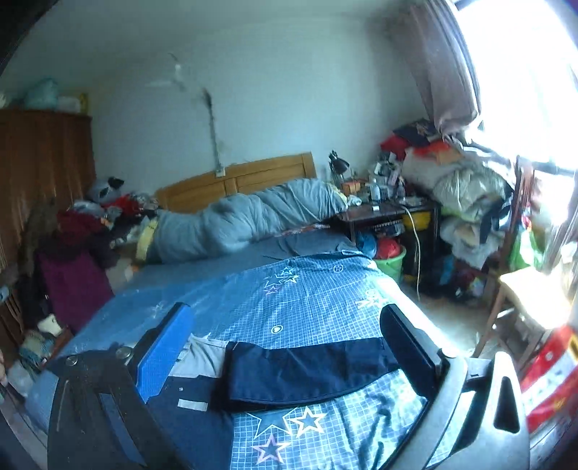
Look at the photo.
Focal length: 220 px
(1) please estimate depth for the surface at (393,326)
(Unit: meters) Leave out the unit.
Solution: 0.091
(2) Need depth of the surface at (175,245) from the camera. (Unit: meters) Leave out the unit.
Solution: 1.405
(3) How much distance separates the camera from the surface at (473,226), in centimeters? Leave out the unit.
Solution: 100.7
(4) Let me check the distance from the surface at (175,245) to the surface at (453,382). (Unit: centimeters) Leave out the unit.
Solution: 158.8
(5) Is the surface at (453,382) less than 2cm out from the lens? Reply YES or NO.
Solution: NO
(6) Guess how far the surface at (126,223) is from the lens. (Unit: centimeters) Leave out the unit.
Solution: 164.6
